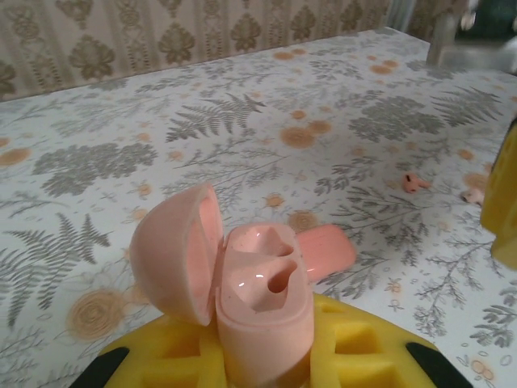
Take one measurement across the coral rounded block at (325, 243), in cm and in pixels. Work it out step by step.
Real size ≈ 4.1 cm
Opposite edges: (319, 226), (335, 272)
Apparent size = √((335 − 319)² + (272 − 226)²) = 49 px
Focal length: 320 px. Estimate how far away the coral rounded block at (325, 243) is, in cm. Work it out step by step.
Distance from the camera = focal length × real size ÷ apparent size = 320 × 4.1 ÷ 49 = 26.8 cm
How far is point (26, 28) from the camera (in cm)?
43.7
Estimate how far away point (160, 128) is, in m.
0.407
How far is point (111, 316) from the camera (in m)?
0.232
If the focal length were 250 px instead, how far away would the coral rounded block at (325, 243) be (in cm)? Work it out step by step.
Distance from the camera = focal length × real size ÷ apparent size = 250 × 4.1 ÷ 49 = 20.9 cm
